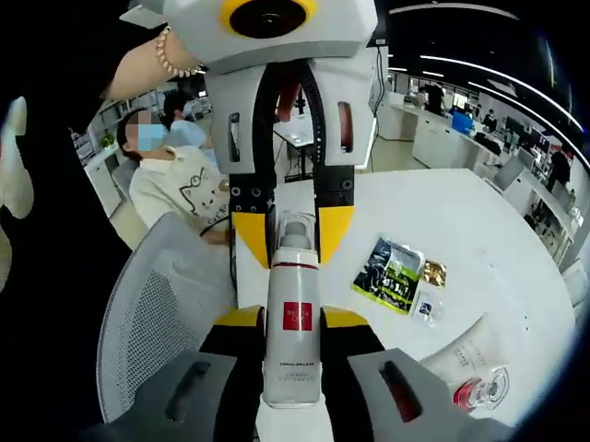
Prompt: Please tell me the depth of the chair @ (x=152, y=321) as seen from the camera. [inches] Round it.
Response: It's roughly 7 inches from the lens.

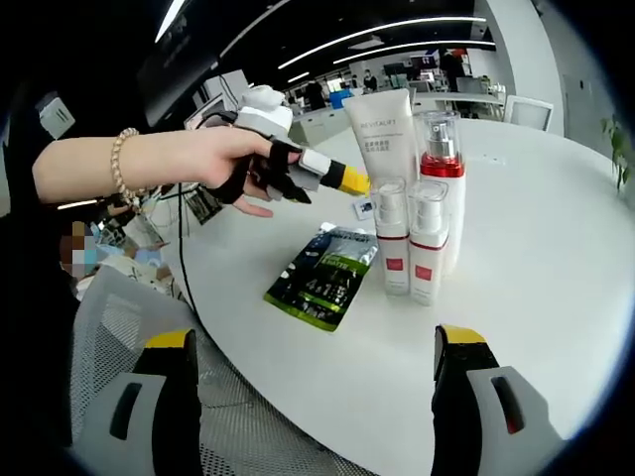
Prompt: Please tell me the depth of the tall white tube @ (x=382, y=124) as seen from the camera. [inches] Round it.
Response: It's roughly 6 inches from the lens.

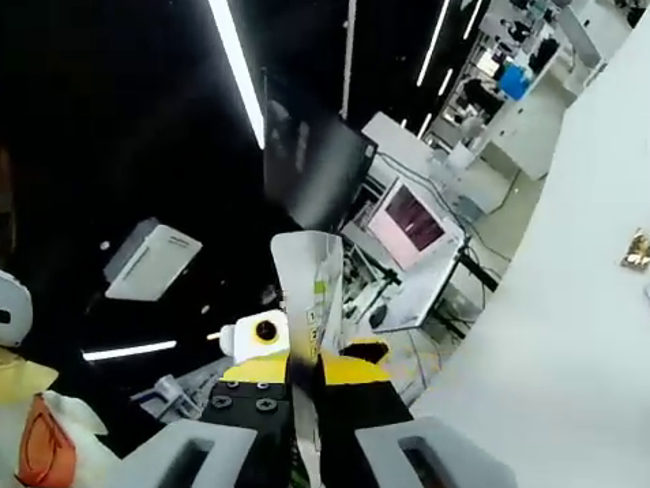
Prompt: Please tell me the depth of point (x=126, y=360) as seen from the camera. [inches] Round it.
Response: It's roughly 138 inches from the lens.

